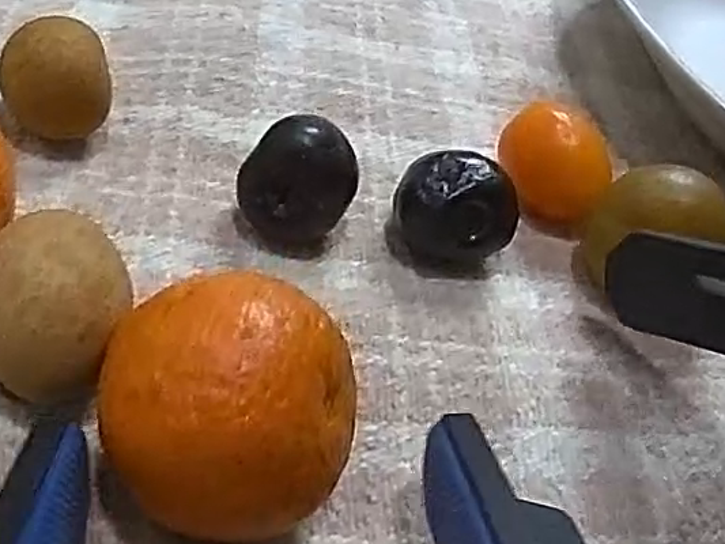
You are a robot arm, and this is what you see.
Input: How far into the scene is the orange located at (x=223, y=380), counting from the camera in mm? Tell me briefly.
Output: 104 mm or so.
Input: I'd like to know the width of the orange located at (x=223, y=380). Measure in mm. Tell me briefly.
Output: 35 mm
